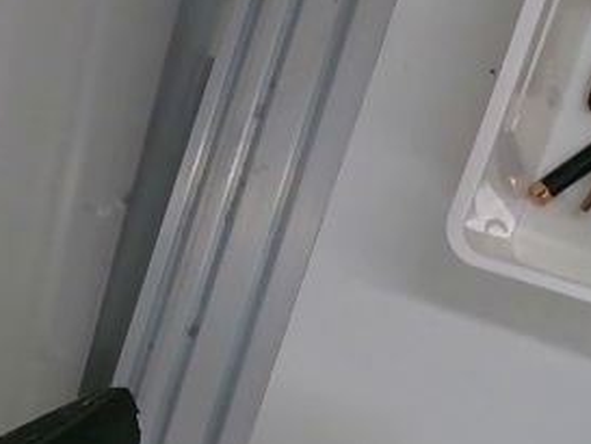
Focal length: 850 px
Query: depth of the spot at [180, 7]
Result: 53.9 centimetres, roughly.
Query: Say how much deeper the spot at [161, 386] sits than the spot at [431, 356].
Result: 7.0 centimetres more distance.
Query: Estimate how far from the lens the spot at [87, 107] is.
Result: About 47.9 centimetres from the camera.
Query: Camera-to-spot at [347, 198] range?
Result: Estimated at 42.4 centimetres.
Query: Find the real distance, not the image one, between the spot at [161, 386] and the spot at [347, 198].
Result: It comes to 14.6 centimetres.
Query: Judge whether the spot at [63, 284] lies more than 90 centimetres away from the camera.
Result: nope
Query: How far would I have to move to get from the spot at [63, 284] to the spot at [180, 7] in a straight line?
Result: They're about 18.1 centimetres apart.
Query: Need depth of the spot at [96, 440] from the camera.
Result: Depth: 13.6 centimetres.
